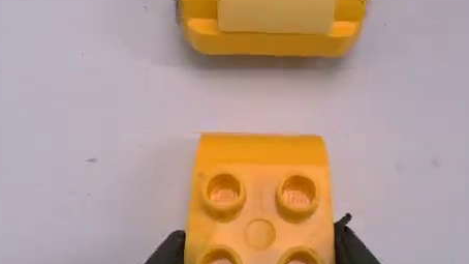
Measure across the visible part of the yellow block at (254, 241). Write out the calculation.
Physical span ≈ 3.2 cm
Endpoints: (186, 241), (333, 241)
Apparent span = 333 - 186 = 147 px
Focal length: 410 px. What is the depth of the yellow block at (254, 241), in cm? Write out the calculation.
Distance from the camera = focal length * physical span / apparent span = 410 * 3.2 / 147 = 8.9 cm
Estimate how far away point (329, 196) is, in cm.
9.3
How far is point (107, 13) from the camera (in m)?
0.145
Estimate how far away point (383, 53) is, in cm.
14.2
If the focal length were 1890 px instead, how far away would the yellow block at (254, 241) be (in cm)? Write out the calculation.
Distance from the camera = focal length * physical span / apparent span = 1890 * 3.2 / 147 = 41.1 cm
